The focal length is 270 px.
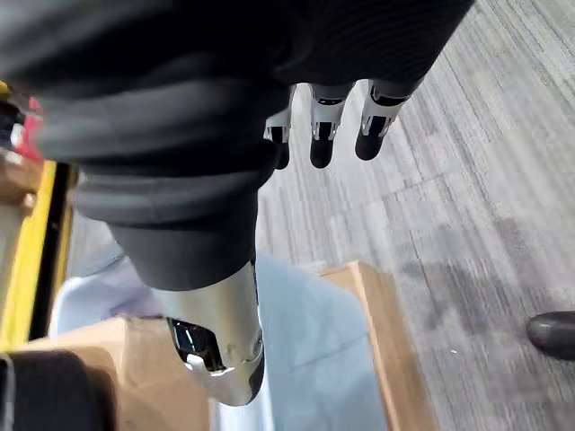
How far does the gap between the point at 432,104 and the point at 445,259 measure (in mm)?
368

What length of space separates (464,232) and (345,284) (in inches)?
11.03

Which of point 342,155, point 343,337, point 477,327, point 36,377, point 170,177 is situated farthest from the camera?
point 342,155

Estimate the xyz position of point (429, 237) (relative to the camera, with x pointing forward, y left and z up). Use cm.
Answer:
(58.1, -31.3, -2.4)

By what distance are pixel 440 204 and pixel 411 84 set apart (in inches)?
22.37

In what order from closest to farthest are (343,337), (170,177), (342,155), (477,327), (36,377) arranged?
(170,177), (36,377), (343,337), (477,327), (342,155)

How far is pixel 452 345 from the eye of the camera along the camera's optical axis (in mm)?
514

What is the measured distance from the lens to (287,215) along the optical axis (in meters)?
0.840

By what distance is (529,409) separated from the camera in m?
0.432

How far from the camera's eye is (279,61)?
5.2cm

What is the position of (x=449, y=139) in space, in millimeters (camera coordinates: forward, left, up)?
(606, -372, 193)

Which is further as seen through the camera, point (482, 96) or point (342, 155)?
point (342, 155)

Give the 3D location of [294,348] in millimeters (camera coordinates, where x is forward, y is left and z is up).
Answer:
(231, -11, -104)

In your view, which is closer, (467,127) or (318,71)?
(318,71)

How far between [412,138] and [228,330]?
708mm

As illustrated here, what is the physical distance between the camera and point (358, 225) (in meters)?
0.685

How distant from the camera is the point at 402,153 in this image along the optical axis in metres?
0.661

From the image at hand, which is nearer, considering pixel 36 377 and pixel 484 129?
pixel 36 377

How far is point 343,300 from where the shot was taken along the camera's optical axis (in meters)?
0.379

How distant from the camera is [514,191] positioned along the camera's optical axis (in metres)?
0.514

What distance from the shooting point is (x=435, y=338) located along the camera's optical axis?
532 millimetres

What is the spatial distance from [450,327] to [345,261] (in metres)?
0.252

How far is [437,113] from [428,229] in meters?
0.278
